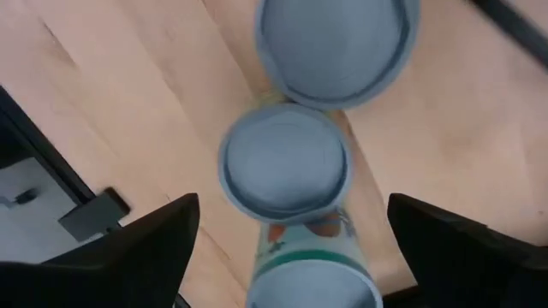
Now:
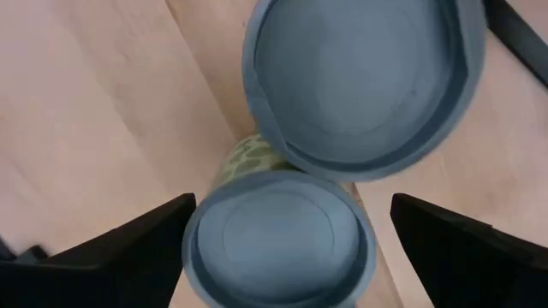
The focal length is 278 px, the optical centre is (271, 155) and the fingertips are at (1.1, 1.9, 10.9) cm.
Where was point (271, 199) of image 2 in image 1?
[278, 127]
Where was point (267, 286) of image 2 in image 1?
[277, 195]
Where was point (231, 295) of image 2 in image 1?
[252, 202]
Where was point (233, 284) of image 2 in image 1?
[252, 194]
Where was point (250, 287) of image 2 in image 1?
[265, 196]
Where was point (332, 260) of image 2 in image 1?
[324, 175]
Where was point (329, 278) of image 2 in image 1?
[322, 189]
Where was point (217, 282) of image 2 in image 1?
[242, 193]
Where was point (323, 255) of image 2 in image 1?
[317, 171]
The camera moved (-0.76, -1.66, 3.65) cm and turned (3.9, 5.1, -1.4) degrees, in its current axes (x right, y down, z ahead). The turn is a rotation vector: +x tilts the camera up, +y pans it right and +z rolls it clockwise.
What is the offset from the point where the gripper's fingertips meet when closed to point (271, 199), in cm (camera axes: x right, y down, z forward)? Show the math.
In image 1: (278, 127)
Lens distortion: small
Without the rotation = (278, 127) rotated by (-3.9, -5.1, 1.4) degrees = (254, 146)
Shift in y = 146 − 199 = -53 px
Pixels from centre = 146 − 155 = -9 px
Depth = (focal length × move down − pixels from centre × move ahead) ÷ shift = (278 × (-1.66) − (-9) × 3.65) ÷ (-53) = (-461.48 − (-32.85)) ÷ (-53) = -428.63 ÷ (-53) = 8.1 cm
Right of the camera = (x − centre x) × depth ÷ focal length = (271 − 271) × 8.1 ÷ 278 = 0.0 cm
Down from the camera = (y − centre y) × depth ÷ focal length = (199 − 155) × 8.1 ÷ 278 = 1.3 cm
From the fingertips = (right, down, depth) − fingertips = (0.0, 1.3, 8.1) − (1.1, 1.9, 10.9) = (-1.1, -0.6, -2.8) cm
Between the fingers? maybe
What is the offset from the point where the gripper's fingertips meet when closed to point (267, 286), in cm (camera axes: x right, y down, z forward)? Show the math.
In image 1: (277, 195)
Lens distortion: small
Without the rotation = (277, 195) rotated by (-3.9, -5.1, 1.4) degrees = (251, 214)
Shift in y = 214 − 286 = -72 px
Pixels from centre = 214 − 155 = 59 px
Depth = (focal length × move down − pixels from centre × move ahead) ÷ shift = (278 × (-1.66) − 59 × 3.65) ÷ (-72) = (-461.48 − 215.35) ÷ (-72) = -676.83 ÷ (-72) = 9.4 cm
Right of the camera = (x − centre x) × depth ÷ focal length = (267 − 271) × 9.4 ÷ 278 = -0.1 cm
Down from the camera = (y − centre y) × depth ÷ focal length = (286 − 155) × 9.4 ÷ 278 = 4.4 cm
From the fingertips = (right, down, depth) − fingertips = (-0.1, 4.4, 9.4) − (1.1, 1.9, 10.9) = (-1.2, 2.5, -1.5) cm
Between the fingers? no
